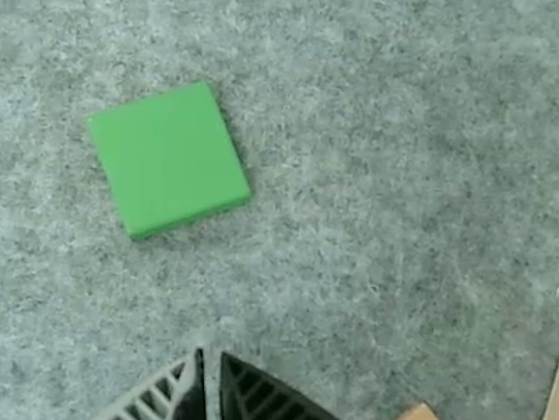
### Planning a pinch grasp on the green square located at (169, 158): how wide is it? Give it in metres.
0.035 metres.

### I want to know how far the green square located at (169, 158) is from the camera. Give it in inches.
6.8 inches.

